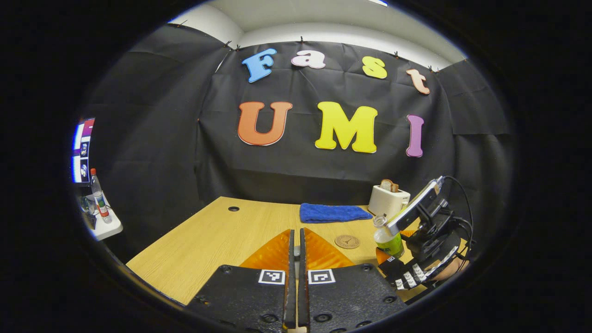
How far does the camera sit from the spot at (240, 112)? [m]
0.751 meters.
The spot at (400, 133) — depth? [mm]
663 millimeters.
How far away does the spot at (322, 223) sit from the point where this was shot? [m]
0.548 meters.
